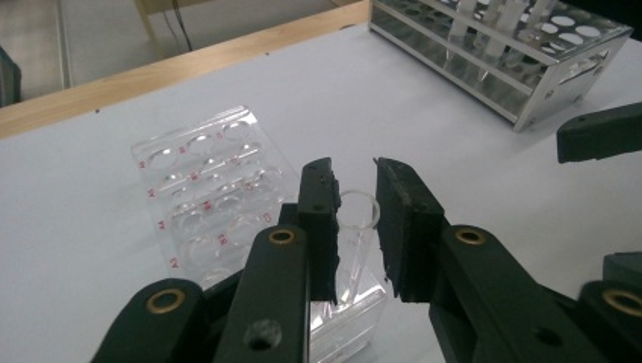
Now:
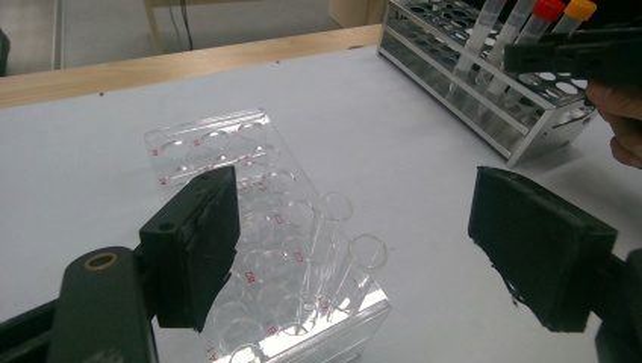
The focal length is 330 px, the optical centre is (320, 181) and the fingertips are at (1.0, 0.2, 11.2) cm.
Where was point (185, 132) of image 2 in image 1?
[171, 140]
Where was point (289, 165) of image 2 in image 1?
[277, 161]
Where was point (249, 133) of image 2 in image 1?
[234, 133]
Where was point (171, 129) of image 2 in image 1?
[158, 139]
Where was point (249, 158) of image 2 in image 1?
[235, 159]
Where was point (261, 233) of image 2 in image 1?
[250, 235]
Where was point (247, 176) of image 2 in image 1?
[236, 177]
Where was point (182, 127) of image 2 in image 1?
[169, 135]
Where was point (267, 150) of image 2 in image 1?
[254, 148]
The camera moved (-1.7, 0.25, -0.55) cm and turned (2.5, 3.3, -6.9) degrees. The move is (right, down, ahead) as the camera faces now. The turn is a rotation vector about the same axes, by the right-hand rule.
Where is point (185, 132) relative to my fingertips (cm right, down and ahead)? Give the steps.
Match in image 1: (171, 140)
Lens distortion: small
Without the rotation = (171, 140) rotated by (-2.5, -3.3, 6.9) degrees = (154, 134)
Shift in x = 154 - 185 = -31 px
Pixels from centre = 154 - 320 = -166 px
Depth = (focal length * move right - pixels from centre * move ahead) / shift = (330 * (-1.7) - (-166) * (-0.55)) / (-31) = (-561 - 91.3) / (-31) = -652.3 / (-31) = 21.0 cm
Right of the camera = (x - centre x) * depth / focal length = (185 - 320) * 21.0 / 330 = -8.6 cm
Down from the camera = (y - centre y) * depth / focal length = (132 - 181) * 21.0 / 330 = -3.1 cm
From the fingertips = (right, down, depth) - fingertips = (-8.6, -3.1, 21.0) - (1.0, 0.2, 11.2) = (-9.6, -3.3, 9.8) cm
Between the fingers? no
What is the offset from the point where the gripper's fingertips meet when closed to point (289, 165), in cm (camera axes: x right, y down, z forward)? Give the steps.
Match in image 1: (277, 161)
Lens distortion: small
Without the rotation = (277, 161) rotated by (-2.5, -3.3, 6.9) degrees = (260, 169)
Shift in x = 260 - 289 = -29 px
Pixels from centre = 260 - 320 = -60 px
Depth = (focal length * move right - pixels from centre * move ahead) / shift = (330 * (-1.7) - (-60) * (-0.55)) / (-29) = (-561 - 33) / (-29) = -594 / (-29) = 20.5 cm
Right of the camera = (x - centre x) * depth / focal length = (289 - 320) * 20.5 / 330 = -1.9 cm
Down from the camera = (y - centre y) * depth / focal length = (165 - 181) * 20.5 / 330 = -1.0 cm
From the fingertips = (right, down, depth) - fingertips = (-1.9, -1.0, 20.5) - (1.0, 0.2, 11.2) = (-2.9, -1.2, 9.3) cm
Between the fingers? no
